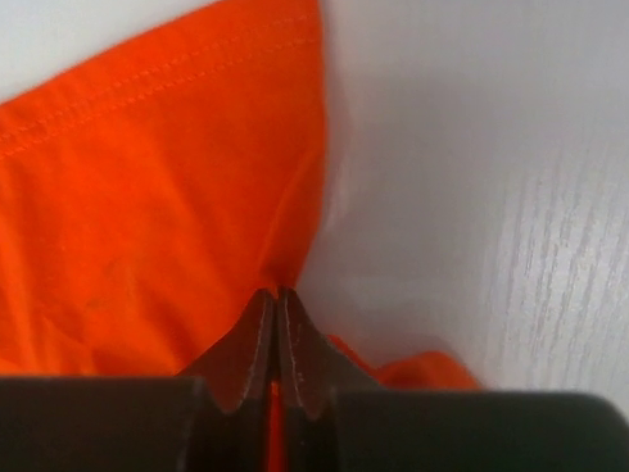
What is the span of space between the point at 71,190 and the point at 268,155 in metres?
0.075

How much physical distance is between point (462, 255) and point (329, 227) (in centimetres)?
3.9

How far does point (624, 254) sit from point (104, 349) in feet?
0.546

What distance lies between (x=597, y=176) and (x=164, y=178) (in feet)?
0.402

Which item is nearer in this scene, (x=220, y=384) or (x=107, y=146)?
(x=220, y=384)

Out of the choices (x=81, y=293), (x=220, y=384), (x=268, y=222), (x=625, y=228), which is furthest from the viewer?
(x=81, y=293)

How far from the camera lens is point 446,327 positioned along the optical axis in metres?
0.149

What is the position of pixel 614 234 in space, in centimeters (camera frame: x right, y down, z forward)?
(7.6, 0.0, 13.3)

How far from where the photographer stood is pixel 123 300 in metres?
0.171

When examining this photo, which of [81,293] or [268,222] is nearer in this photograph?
[268,222]

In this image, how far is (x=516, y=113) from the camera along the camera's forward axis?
13.3cm

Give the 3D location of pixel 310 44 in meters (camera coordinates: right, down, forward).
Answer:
(-0.001, -0.054, 0.140)

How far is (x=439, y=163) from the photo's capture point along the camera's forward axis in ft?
0.460

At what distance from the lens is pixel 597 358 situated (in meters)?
0.140

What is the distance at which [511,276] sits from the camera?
142 millimetres

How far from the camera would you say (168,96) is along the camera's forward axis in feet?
0.504

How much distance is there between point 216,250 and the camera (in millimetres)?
159

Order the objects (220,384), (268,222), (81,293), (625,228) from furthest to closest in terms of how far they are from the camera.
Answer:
(81,293) > (268,222) > (625,228) > (220,384)

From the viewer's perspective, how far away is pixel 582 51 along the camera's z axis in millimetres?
127

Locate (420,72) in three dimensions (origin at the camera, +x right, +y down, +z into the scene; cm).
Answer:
(2.8, -4.4, 13.7)

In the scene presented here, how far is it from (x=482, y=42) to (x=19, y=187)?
0.158m

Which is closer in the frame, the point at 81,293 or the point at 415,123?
the point at 415,123
